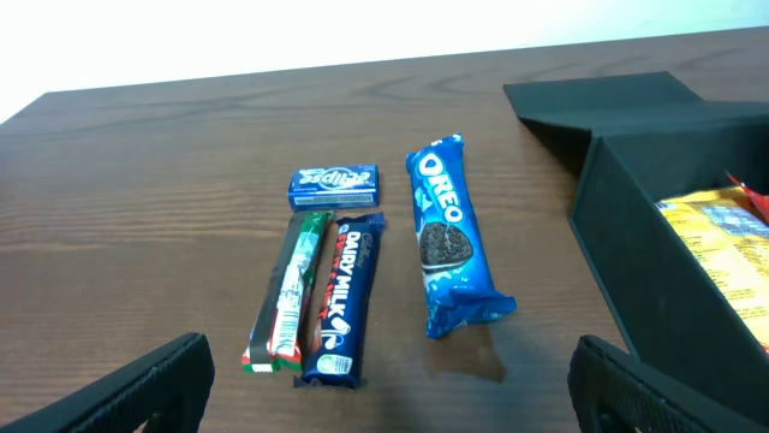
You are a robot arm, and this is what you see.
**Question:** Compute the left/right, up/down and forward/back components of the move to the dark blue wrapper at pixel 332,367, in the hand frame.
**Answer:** 1.2 inches to the left / 4.1 inches down / 3.6 inches forward

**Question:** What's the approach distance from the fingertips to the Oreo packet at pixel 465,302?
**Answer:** 4.4 inches

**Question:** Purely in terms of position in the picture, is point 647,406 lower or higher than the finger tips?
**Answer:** Lower

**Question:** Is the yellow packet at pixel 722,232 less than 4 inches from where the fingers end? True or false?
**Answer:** False

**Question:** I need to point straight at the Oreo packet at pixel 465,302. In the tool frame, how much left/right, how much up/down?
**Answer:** 1.8 inches to the right / 2.9 inches down

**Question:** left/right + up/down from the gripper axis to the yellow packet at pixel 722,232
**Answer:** 8.0 inches to the right / 1.5 inches down

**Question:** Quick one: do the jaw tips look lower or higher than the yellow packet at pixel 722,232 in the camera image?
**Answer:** Lower

